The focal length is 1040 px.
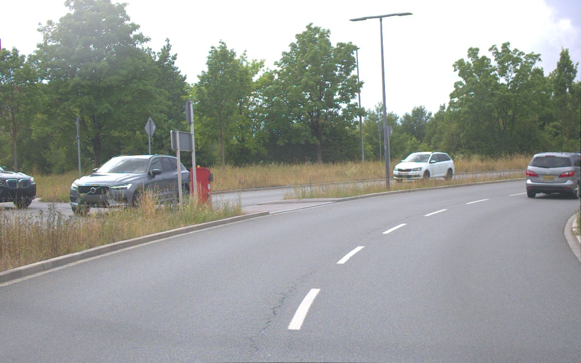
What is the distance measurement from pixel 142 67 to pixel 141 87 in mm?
1239

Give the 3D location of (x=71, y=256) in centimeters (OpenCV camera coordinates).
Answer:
(-315, 114, 1508)

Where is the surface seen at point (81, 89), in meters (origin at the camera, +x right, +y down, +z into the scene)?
(-12.20, -5.20, 61.10)

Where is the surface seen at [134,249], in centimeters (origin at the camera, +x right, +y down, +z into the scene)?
(-251, 117, 1694)

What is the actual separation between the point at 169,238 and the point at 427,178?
26.6m

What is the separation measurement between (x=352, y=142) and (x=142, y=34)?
16942 millimetres

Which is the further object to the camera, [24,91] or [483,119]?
[483,119]

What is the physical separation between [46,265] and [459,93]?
65691 mm

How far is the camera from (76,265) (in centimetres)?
1471

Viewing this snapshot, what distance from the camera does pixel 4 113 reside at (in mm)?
56095

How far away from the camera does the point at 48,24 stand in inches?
2479

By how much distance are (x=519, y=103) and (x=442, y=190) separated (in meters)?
34.6

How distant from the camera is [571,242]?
19877mm

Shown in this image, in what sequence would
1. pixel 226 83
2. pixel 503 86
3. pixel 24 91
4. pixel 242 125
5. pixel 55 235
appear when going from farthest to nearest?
1. pixel 503 86
2. pixel 242 125
3. pixel 226 83
4. pixel 24 91
5. pixel 55 235

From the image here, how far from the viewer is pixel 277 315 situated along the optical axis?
10.4 m

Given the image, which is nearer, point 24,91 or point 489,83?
point 24,91

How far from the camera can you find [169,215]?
23481mm

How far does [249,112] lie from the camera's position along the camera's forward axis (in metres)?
71.2

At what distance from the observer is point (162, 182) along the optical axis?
28459 millimetres

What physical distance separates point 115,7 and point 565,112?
30.6 meters

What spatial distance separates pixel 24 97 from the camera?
5563 cm

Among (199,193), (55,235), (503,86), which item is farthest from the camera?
(503,86)

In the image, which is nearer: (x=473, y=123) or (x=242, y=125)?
(x=242, y=125)
